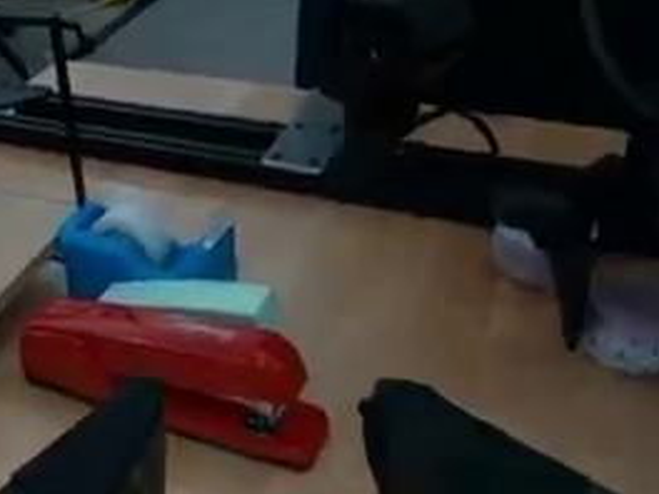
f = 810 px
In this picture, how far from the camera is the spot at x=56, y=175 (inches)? approximately 26.2 inches
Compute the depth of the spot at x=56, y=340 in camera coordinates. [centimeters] approximately 43.7 centimeters
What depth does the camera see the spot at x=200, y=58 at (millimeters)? approximately 2695 millimeters
